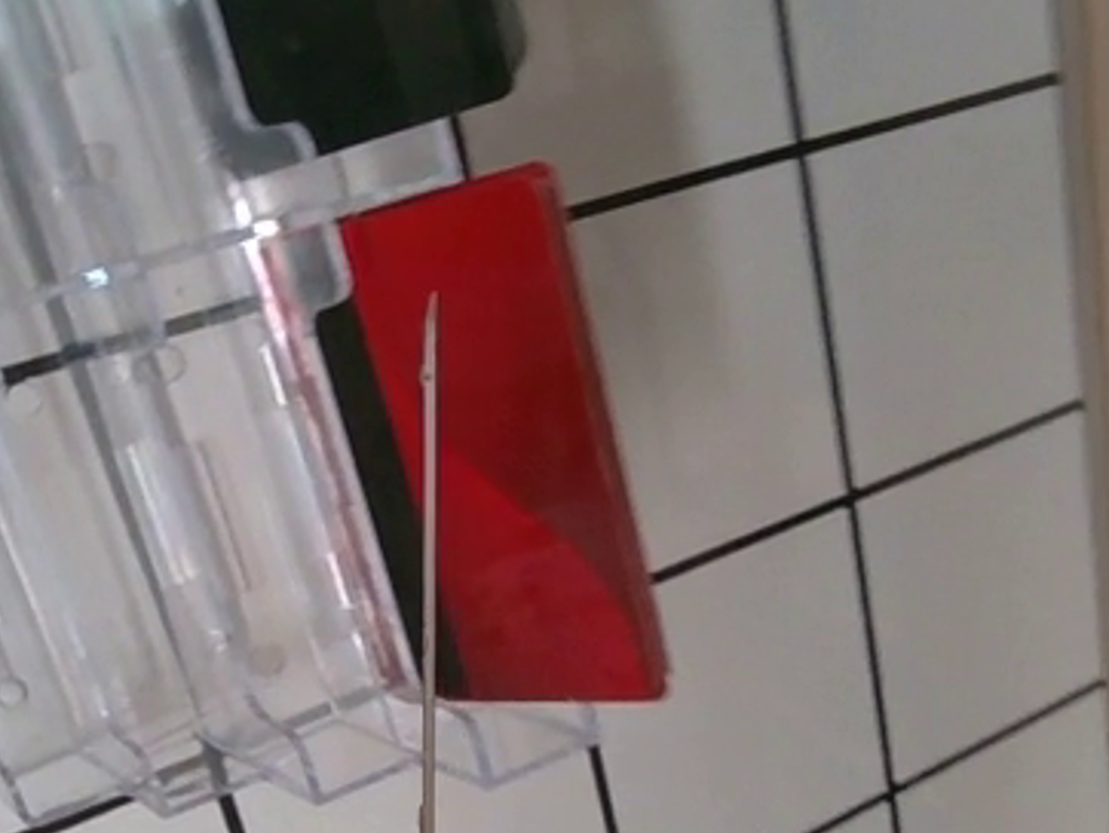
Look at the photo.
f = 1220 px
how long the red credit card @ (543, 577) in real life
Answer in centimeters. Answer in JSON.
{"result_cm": 8.5}
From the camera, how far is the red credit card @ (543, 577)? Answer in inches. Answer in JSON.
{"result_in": 7.9}
